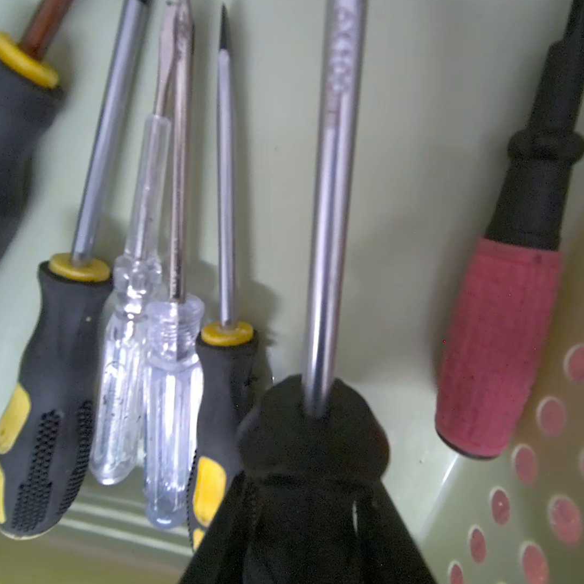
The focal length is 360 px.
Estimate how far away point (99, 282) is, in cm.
10.1
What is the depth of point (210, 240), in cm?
10.3
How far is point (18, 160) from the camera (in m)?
0.088
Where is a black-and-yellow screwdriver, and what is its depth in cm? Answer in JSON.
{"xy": [42, 434], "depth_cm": 10.3}
